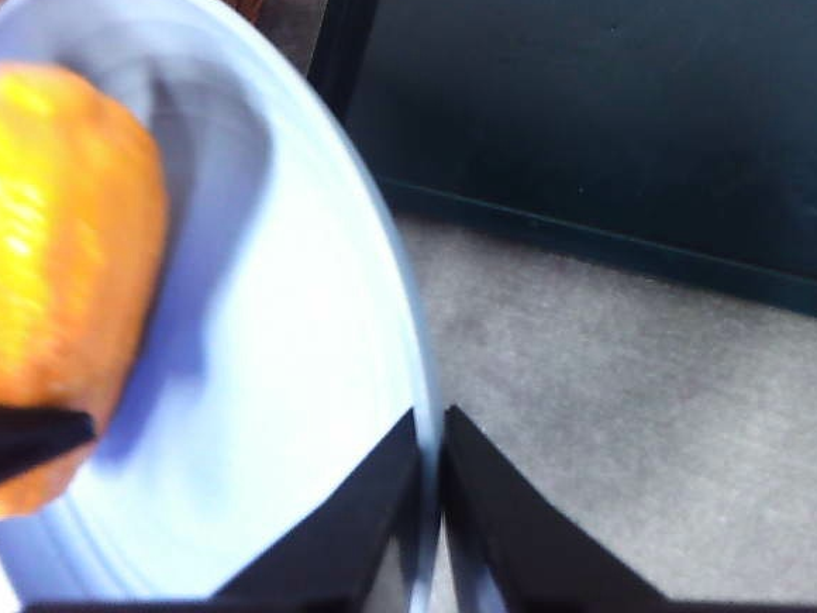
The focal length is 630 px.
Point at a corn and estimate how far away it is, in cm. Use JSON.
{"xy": [47, 261], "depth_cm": 13.1}
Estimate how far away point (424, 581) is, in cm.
10.4
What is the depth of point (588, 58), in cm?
23.4
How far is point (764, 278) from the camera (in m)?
0.194
